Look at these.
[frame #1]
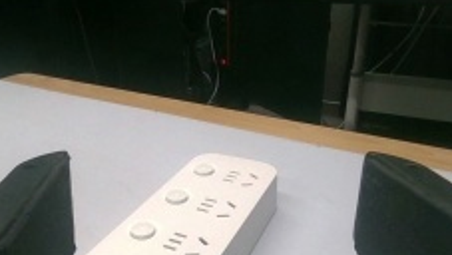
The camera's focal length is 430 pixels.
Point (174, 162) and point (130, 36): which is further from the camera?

point (130, 36)

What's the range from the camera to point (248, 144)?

1.5 ft

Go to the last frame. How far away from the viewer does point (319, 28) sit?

6.7 ft

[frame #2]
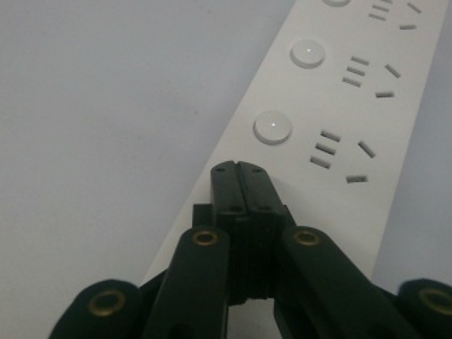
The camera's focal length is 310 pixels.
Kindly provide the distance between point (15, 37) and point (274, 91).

0.6 ft

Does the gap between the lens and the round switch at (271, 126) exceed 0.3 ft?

yes

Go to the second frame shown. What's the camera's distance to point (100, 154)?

0.5 ft

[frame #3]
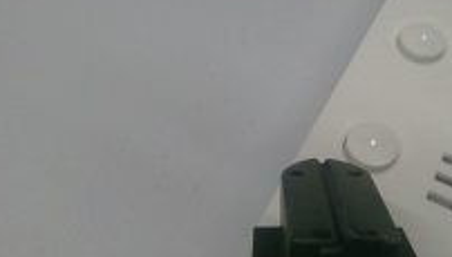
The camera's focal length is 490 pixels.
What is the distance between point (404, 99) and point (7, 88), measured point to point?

0.5 ft

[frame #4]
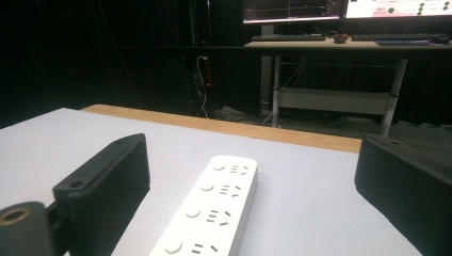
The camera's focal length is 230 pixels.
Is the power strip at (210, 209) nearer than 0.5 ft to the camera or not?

no

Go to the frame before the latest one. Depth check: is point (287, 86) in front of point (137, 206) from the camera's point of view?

no

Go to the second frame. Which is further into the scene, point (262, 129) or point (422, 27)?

point (422, 27)

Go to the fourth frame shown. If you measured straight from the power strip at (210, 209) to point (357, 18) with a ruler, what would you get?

5.3 ft

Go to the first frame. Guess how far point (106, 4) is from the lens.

6.0 ft

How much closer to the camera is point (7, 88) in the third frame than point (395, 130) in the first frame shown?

6.0 ft

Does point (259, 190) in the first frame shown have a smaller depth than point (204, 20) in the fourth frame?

yes

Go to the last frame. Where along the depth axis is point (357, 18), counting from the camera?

4.7 ft

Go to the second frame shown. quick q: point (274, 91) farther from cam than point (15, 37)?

no

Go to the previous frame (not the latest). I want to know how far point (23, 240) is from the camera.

0.5 ft

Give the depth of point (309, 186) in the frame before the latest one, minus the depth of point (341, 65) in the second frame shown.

-0.2 ft

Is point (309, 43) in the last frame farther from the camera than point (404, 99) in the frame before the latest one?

yes

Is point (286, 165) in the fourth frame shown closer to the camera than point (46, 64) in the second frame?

no

